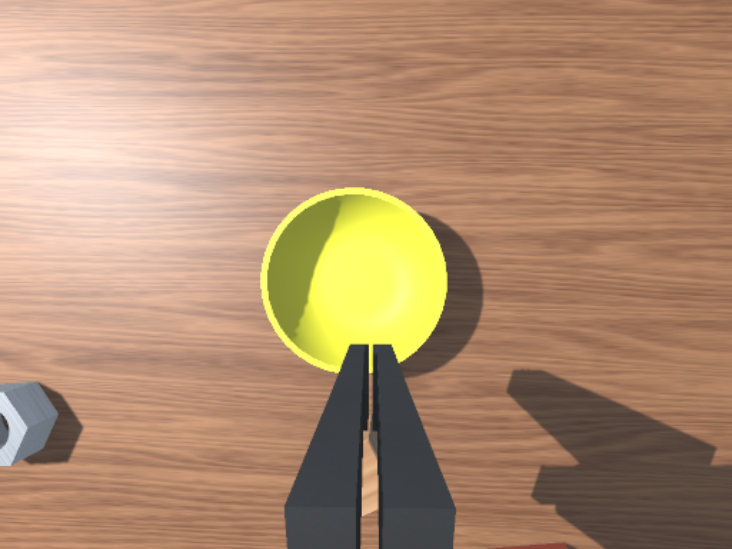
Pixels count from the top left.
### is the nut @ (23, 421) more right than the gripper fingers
no

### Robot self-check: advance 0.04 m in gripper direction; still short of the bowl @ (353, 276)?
yes

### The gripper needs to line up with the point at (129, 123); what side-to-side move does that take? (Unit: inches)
It's 5.3 in to the left.

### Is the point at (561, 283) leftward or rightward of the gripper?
For the point at (561, 283), it's right.

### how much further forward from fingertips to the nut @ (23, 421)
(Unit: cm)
Still 5.6 cm.

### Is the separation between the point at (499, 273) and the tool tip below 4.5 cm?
no

